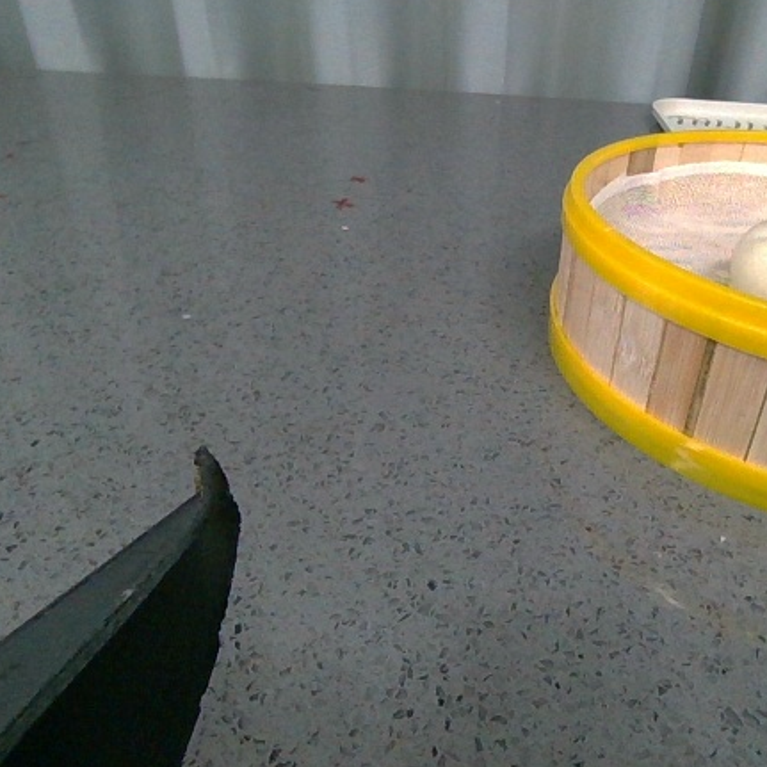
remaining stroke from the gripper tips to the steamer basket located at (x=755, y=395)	9.7 centimetres
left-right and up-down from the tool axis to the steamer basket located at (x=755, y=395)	7.7 centimetres to the right and 4.4 centimetres down
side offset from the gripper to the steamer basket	7.7 centimetres to the right
